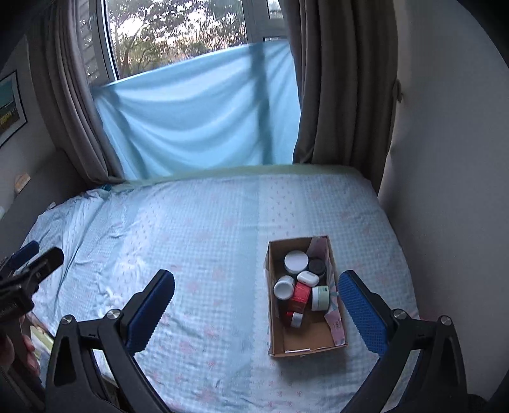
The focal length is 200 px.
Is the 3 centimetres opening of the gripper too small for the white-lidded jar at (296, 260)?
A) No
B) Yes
B) Yes
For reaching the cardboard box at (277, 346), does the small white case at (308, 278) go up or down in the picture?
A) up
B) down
B) down
